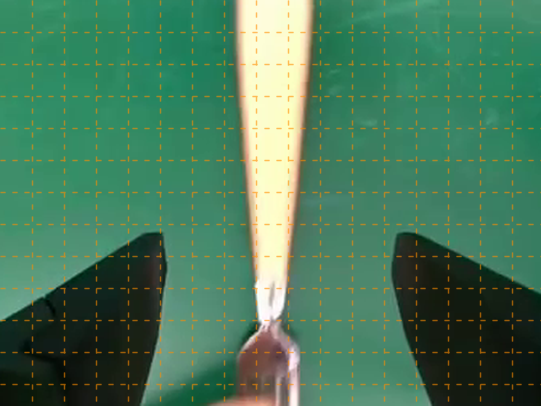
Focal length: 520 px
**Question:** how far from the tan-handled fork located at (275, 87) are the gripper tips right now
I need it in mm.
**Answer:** ~60 mm

